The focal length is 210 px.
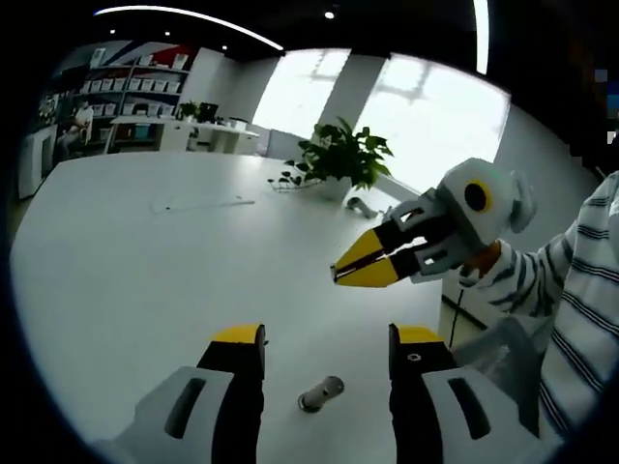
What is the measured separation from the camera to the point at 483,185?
12.1 centimetres

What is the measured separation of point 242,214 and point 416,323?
0.462 m

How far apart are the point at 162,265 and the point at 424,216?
0.347 metres

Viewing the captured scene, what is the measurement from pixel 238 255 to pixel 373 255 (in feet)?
0.845

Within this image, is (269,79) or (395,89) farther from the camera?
(269,79)

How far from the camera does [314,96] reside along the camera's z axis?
9.014ft

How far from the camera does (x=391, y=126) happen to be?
86.39 inches

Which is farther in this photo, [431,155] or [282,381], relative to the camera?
[431,155]

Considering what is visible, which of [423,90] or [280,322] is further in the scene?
[423,90]

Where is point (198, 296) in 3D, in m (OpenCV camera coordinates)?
(-0.167, 0.079, 0.229)

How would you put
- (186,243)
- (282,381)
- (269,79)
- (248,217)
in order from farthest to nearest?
(269,79)
(248,217)
(186,243)
(282,381)

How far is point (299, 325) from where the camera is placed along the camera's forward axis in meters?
0.264

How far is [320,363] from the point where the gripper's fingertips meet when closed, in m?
0.144

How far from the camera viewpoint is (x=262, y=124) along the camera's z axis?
11.295 feet

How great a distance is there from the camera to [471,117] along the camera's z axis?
1610 millimetres

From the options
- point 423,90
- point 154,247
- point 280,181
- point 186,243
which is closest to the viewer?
point 154,247

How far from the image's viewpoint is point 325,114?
8.526ft

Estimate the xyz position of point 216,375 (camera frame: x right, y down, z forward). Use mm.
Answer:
(-39, 51, 55)

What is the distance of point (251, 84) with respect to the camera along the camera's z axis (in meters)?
3.444

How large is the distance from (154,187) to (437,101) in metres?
2.761

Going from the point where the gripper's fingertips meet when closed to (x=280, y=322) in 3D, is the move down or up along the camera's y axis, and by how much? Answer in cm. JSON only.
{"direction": "down", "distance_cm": 5.6}

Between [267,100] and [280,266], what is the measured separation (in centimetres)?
417.7

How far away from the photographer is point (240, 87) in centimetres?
364.0

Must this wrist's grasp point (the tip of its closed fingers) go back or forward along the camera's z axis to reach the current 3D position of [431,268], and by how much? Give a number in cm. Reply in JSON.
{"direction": "forward", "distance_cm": 4.1}

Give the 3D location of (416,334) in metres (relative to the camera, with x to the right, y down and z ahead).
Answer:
(0.048, 0.050, 0.088)

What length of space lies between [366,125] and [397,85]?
741 millimetres

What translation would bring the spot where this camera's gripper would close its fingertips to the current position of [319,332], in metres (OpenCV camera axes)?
(-0.009, 0.075, 0.151)
